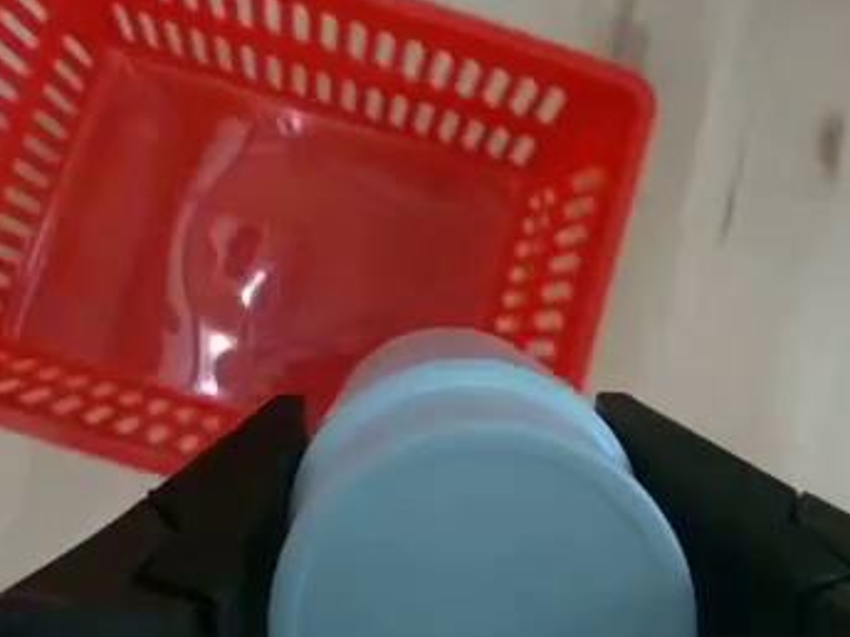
Question: Is the cap at [485, 566] positioned less than 9 cm from the arm's fingertips?
Answer: yep

